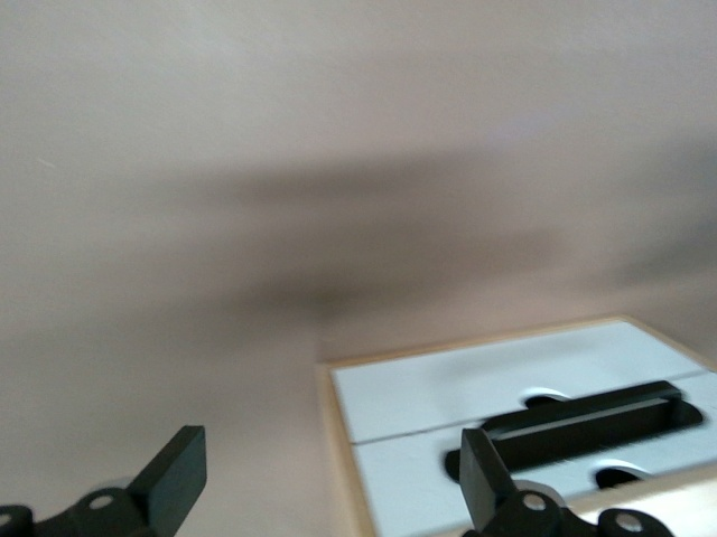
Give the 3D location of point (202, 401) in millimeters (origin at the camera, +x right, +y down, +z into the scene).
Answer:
(-149, 119, 402)

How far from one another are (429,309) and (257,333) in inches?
6.51

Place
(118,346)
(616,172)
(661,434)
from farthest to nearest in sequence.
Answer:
(616,172)
(118,346)
(661,434)

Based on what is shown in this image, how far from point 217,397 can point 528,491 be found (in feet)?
1.152

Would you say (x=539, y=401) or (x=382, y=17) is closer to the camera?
(x=382, y=17)

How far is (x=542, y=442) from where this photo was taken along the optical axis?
12.05 inches

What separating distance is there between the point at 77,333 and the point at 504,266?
0.386m

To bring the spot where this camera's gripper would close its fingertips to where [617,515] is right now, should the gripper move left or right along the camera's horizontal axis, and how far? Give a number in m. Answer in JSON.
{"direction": "right", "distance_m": 0.068}

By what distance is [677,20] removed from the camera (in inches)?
14.88

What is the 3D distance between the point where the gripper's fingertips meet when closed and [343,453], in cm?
17.3

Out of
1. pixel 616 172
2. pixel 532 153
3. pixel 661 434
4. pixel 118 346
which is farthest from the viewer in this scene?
pixel 616 172

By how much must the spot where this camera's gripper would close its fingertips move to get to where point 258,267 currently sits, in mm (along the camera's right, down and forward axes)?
(-78, -67, 206)

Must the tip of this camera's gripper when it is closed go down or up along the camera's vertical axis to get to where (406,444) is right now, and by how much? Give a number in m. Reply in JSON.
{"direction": "down", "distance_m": 0.067}

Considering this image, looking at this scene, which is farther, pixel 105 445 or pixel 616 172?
pixel 616 172

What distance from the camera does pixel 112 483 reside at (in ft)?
1.349

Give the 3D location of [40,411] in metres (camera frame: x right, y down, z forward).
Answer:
(-0.276, 0.119, 0.370)

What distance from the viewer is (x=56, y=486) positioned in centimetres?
39.8

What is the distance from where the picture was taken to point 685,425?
1.076 ft

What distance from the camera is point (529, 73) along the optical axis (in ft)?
1.195

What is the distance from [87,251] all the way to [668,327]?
2.001ft

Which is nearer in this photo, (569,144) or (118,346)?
(118,346)

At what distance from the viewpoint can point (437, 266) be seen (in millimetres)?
410

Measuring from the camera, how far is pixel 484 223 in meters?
0.406

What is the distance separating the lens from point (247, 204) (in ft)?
1.146

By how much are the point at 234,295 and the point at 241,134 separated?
0.134m

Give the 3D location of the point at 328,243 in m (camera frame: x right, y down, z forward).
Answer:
(-0.029, -0.026, 0.377)

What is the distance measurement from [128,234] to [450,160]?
27.1 cm
